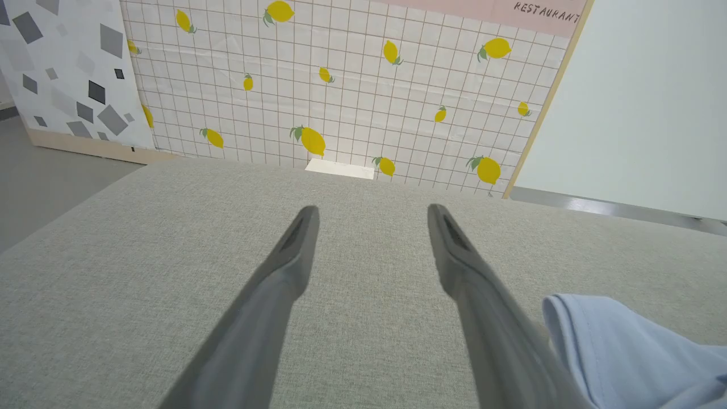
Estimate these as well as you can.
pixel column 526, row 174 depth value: 43 inches
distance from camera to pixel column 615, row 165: 41 inches
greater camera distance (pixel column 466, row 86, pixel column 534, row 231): pixel column 466, row 86
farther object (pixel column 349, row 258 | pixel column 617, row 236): pixel column 617, row 236
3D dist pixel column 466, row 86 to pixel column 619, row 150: 28 inches
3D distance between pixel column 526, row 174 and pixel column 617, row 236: 31 inches
